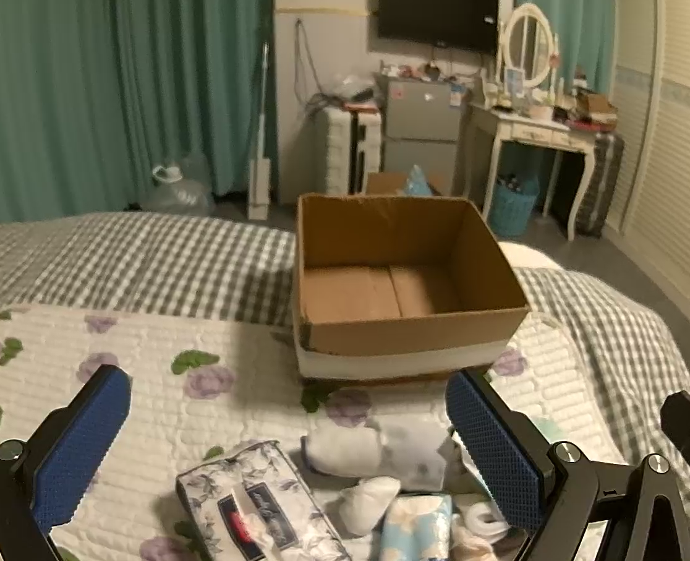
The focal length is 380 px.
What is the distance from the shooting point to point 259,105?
2000 mm

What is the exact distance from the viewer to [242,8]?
1.676m

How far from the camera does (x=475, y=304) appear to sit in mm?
459

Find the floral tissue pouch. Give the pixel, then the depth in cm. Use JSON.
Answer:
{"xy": [261, 519], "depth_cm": 21.6}

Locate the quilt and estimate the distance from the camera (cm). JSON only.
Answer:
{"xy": [141, 389], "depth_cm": 33.7}

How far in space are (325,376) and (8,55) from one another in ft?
4.902

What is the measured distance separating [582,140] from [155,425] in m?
2.421

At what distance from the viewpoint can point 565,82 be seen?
77.74 inches

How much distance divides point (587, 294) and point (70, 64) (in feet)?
6.545

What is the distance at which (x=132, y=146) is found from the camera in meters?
1.928

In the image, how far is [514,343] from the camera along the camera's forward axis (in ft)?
1.465

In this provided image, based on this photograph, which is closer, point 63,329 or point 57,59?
point 63,329

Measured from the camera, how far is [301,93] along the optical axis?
197.9 centimetres

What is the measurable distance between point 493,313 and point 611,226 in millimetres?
2664

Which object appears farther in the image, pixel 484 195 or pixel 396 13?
pixel 484 195

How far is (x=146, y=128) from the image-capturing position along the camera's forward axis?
1935mm

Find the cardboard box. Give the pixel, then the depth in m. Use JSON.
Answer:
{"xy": [404, 278], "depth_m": 0.513}

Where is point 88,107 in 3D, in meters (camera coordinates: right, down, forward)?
(-1.236, -0.857, 1.425)

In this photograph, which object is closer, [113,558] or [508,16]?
[113,558]

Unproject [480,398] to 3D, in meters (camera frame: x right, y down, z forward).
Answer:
(0.037, 0.031, 0.095)
